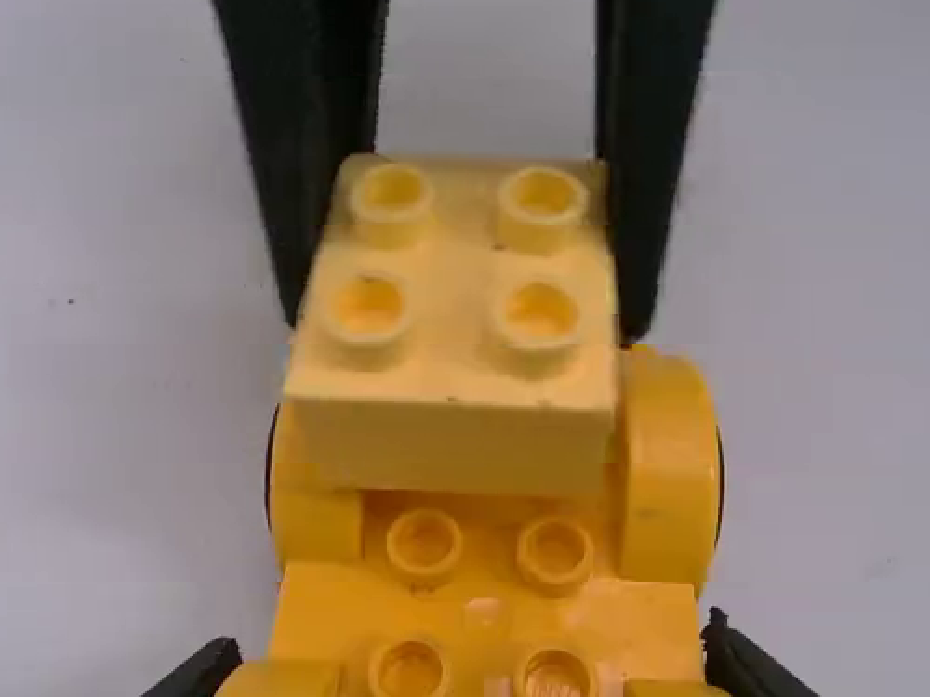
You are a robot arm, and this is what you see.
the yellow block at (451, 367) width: 1.3 in
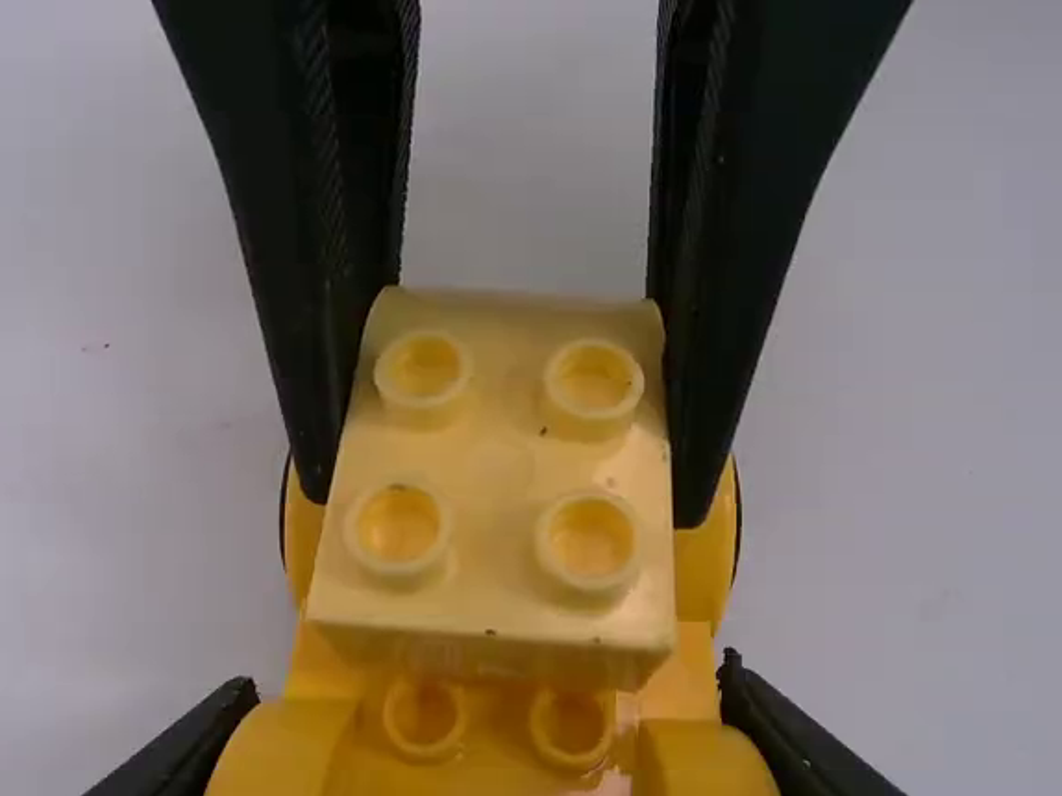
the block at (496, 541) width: 1.4 in
